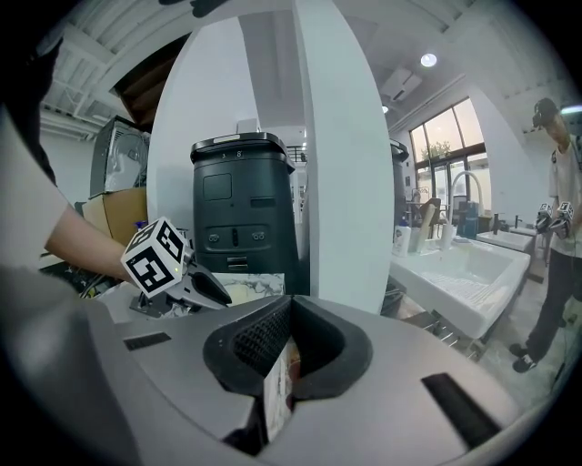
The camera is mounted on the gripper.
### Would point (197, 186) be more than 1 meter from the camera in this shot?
no

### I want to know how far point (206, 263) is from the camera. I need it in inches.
about 25.6 inches

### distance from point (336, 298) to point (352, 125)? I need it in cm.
about 46.5 centimeters

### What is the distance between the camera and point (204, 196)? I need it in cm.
about 61.5 centimeters

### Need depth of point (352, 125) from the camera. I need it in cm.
about 28.1 centimeters

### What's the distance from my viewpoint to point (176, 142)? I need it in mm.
about 622 millimeters

